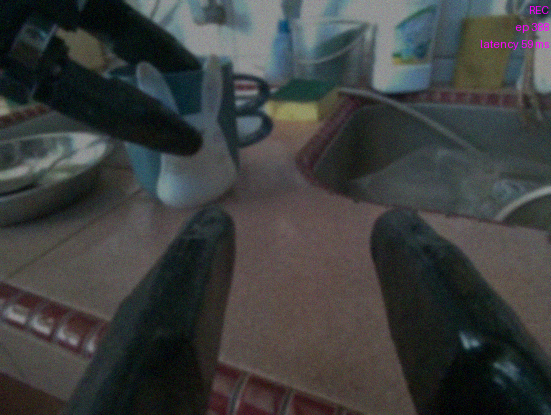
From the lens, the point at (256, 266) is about 199 millimetres away.
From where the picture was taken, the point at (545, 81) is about 452 millimetres away.
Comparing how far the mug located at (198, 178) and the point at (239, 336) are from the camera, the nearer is the point at (239, 336).
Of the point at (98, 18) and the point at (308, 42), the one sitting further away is the point at (308, 42).
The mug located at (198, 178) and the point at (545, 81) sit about 468 millimetres from each other.
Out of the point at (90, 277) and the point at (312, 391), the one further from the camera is the point at (90, 277).
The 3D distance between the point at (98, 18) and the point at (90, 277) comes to 146 millimetres.
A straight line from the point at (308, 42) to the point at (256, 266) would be 407 millimetres long.
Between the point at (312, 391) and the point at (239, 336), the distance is 40 millimetres.
